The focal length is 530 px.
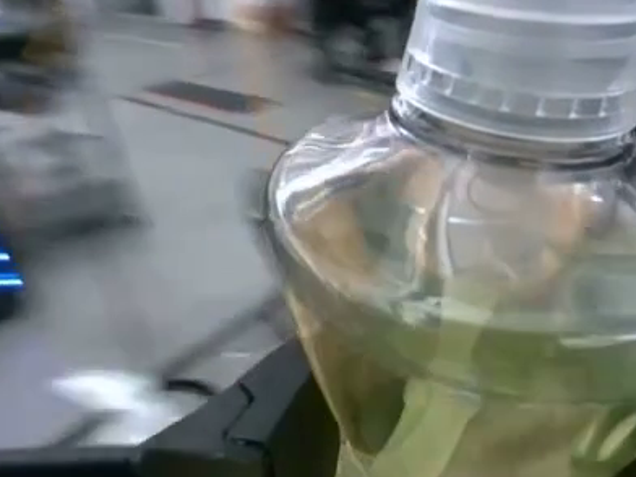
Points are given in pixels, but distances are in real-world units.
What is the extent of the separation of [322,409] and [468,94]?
0.05 m

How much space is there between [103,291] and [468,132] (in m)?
2.48

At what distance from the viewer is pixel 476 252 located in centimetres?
6.7

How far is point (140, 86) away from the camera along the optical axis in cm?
472.4

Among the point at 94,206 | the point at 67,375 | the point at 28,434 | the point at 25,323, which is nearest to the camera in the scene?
the point at 28,434

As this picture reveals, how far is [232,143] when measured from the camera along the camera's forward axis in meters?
3.72

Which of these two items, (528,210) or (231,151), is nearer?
(528,210)

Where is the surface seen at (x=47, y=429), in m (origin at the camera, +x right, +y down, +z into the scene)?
(-0.817, 0.585, 1.732)

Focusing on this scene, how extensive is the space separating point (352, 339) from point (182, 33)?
20.000 feet

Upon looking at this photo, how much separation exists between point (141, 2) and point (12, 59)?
10.567ft

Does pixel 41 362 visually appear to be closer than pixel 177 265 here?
Yes

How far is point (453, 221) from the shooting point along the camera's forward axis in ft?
0.23

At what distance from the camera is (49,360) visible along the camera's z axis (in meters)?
2.01

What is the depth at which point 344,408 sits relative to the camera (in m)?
0.07

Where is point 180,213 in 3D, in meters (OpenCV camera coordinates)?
(-0.707, -0.132, 2.899)

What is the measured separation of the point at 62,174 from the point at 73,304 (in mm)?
1299

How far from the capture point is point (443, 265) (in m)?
0.07

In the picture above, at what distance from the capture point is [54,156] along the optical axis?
3515 mm

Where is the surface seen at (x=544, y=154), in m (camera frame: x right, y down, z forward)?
(0.031, -0.011, 0.068)

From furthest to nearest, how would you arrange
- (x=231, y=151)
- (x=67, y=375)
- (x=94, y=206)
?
(x=231, y=151) → (x=94, y=206) → (x=67, y=375)

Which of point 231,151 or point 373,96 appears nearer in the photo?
point 231,151

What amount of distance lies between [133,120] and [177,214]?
177.6 cm

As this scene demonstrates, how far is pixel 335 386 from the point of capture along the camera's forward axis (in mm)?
74
